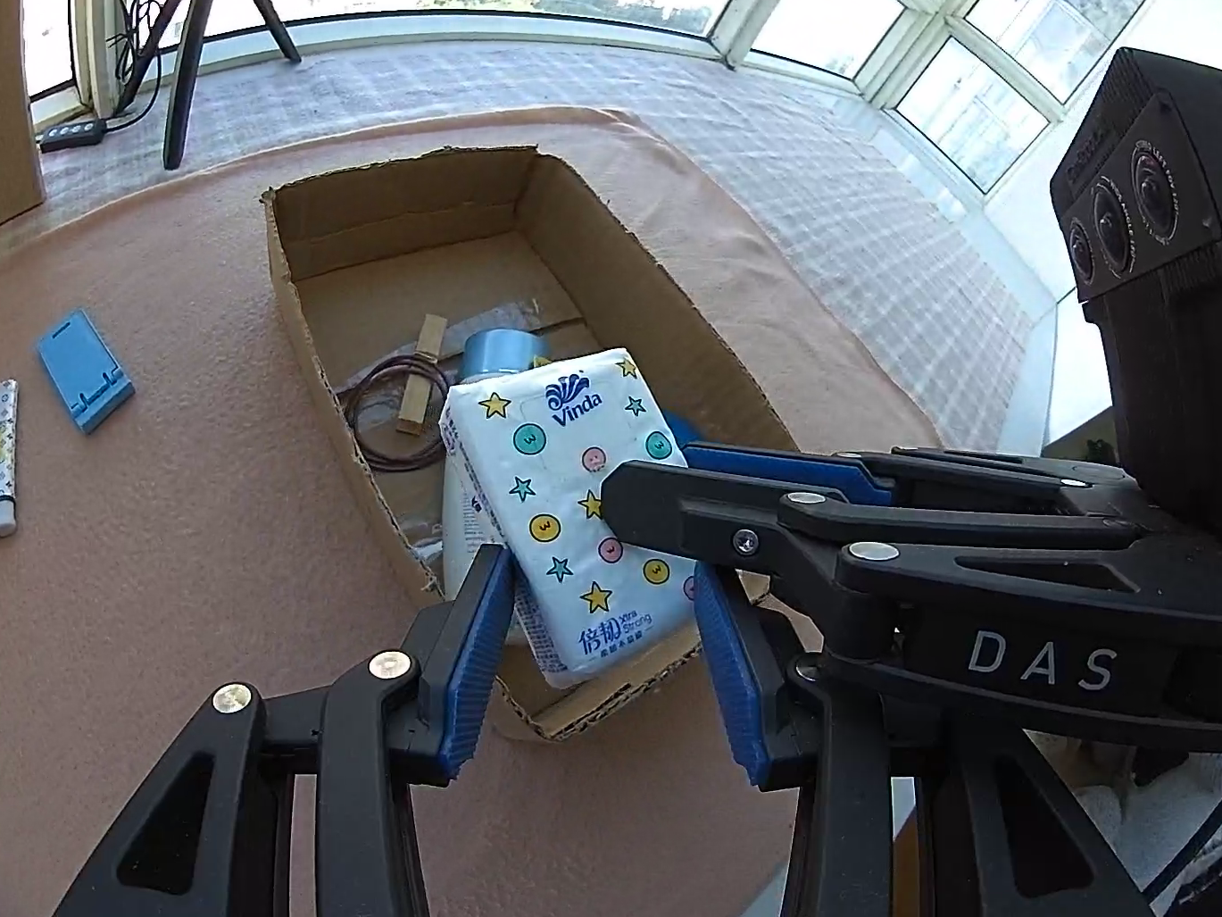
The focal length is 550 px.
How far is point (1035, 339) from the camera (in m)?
0.75
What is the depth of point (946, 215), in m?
0.87
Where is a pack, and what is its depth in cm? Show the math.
Location: (566, 504)
Endpoints: (519, 368), (651, 643)
Size in the image = √((651 − 519)² + (643 − 368)²) = 305 px
Real size ≈ 7.2 cm
Distance = focal length × real size ÷ size in the image = 550 × 7.2 ÷ 305 = 13.0 cm
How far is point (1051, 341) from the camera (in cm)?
81.9
